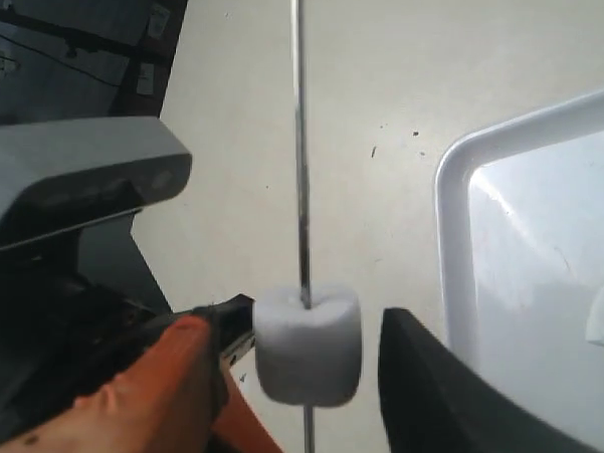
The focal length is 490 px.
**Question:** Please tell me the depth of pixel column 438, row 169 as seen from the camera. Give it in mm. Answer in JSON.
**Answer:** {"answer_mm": 306}

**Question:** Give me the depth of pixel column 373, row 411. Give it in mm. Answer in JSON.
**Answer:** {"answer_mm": 346}

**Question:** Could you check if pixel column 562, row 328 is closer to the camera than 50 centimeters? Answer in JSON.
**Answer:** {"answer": true}

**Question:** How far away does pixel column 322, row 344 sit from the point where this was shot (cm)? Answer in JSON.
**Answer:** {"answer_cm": 11.2}

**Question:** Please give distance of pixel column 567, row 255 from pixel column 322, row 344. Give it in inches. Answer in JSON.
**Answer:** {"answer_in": 7.1}

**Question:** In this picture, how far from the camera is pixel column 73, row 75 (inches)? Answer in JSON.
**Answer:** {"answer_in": 64.9}

